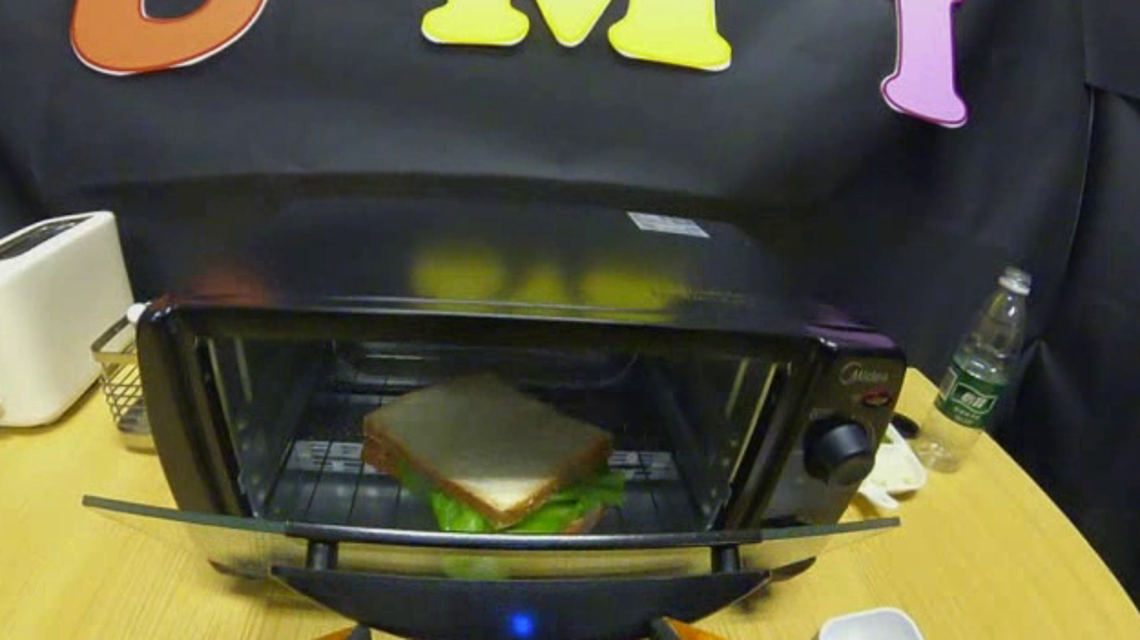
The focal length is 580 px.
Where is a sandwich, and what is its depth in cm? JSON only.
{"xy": [506, 471], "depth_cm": 26.6}
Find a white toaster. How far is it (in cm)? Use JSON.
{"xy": [28, 298], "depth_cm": 31.4}
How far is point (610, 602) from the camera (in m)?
0.14
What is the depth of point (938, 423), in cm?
40.5
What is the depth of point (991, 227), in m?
0.57
